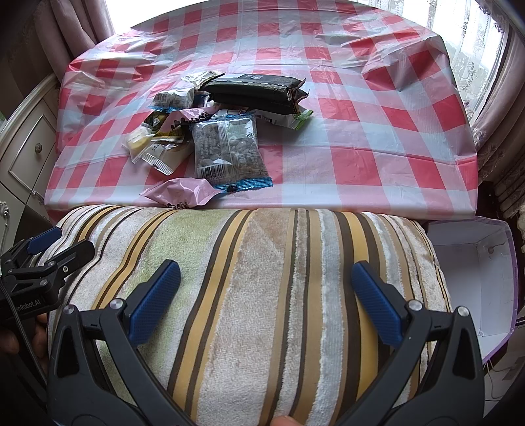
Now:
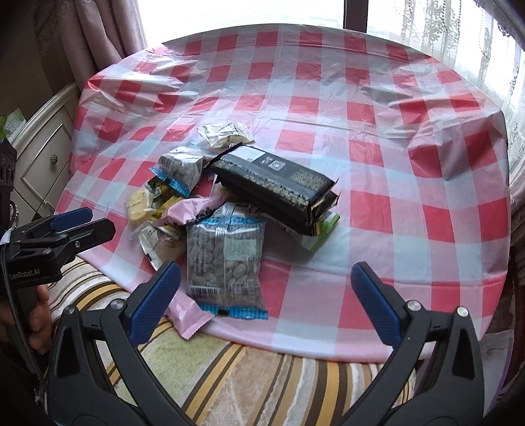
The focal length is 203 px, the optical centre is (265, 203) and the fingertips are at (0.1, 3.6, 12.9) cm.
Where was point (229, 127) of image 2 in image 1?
[208, 73]
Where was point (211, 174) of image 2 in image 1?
[202, 99]
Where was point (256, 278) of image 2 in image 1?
[257, 148]
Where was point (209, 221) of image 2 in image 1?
[209, 120]
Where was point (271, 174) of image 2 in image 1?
[253, 80]
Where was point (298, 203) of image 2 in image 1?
[279, 88]
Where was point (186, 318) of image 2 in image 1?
[200, 191]
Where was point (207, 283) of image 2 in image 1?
[215, 162]
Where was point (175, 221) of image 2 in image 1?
[183, 117]
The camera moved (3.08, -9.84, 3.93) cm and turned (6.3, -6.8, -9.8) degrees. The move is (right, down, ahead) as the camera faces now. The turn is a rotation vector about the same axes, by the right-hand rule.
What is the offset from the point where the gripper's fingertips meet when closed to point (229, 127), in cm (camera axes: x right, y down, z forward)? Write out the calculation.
In image 1: (208, 73)
Lens distortion: too large to triangulate
Depth ≈ 30.8 cm
Right of the camera ≈ -5.9 cm
Down from the camera ≈ -12.4 cm
Offset = (right, down, depth) − fingertips = (-5.9, -12.4, 30.8) − (0.1, 3.6, 12.9) = (-6.0, -16.0, 17.9) cm
Is that point where the fingertips would close? no
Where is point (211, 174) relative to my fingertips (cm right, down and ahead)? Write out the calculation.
In image 1: (202, 99)
Lens distortion: too large to triangulate
Depth ≈ 26.6 cm
Right of the camera ≈ -7.4 cm
Down from the camera ≈ -3.9 cm
Offset = (right, down, depth) − fingertips = (-7.4, -3.9, 26.6) − (0.1, 3.6, 12.9) = (-7.5, -7.5, 13.7) cm
Is that point where the fingertips would close? no
